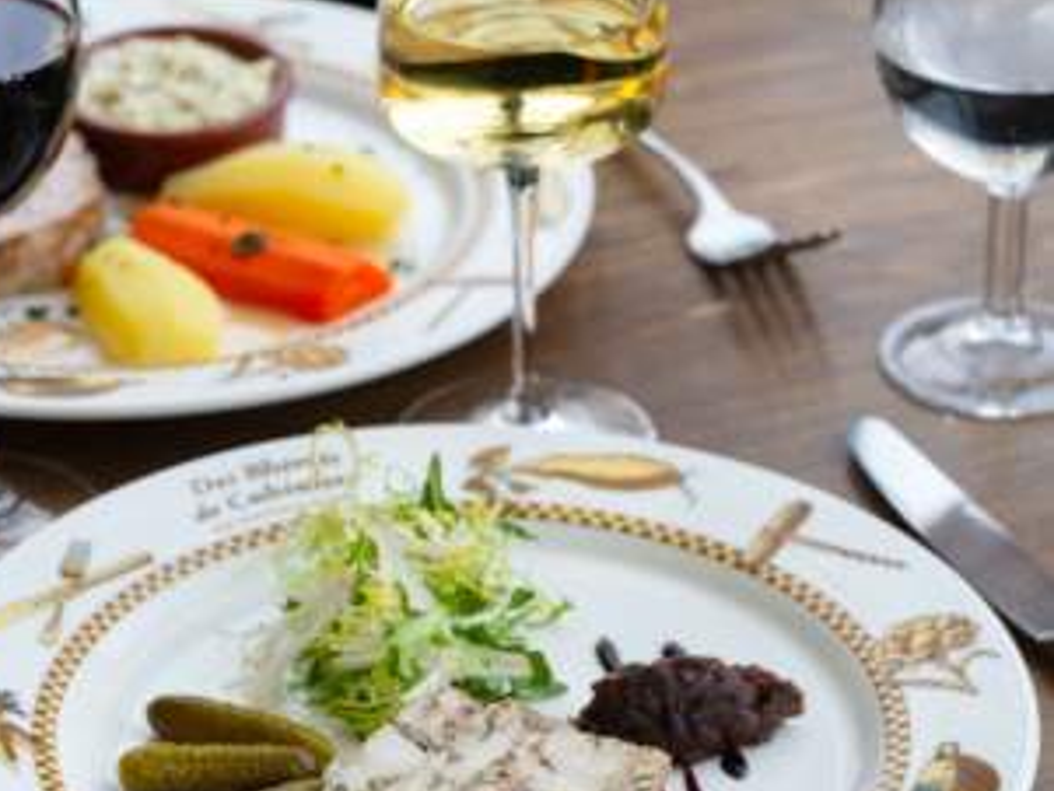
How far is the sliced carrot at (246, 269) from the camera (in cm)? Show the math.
Endpoints: (132, 222), (388, 293)
True size ≈ 7.9 cm
Size in the image = √((388 - 132)² + (293 - 222)²) = 266 px
Focal length ≈ 5450 px
Distance = focal length × true size / size in the image = 5450 × 7.9 / 266 = 161.9 cm
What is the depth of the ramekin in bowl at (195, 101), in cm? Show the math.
Endpoints: (75, 109), (285, 108)
True size ≈ 6.5 cm
Size in the image = √((285 - 75)² + (109 - 108)²) = 210 px
Distance = focal length × true size / size in the image = 5450 × 6.5 / 210 = 168.7 cm
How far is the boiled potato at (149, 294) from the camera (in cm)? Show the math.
Endpoints: (75, 305), (223, 306)
True size ≈ 4.3 cm
Size in the image = √((223 - 75)² + (306 - 305)²) = 148 px
Distance = focal length × true size / size in the image = 5450 × 4.3 / 148 = 158.3 cm
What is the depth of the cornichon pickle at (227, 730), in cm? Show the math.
Endpoints: (145, 713), (328, 739)
True size ≈ 4.8 cm
Size in the image = √((328 - 145)² + (739 - 713)²) = 185 px
Distance = focal length × true size / size in the image = 5450 × 4.8 / 185 = 141.4 cm
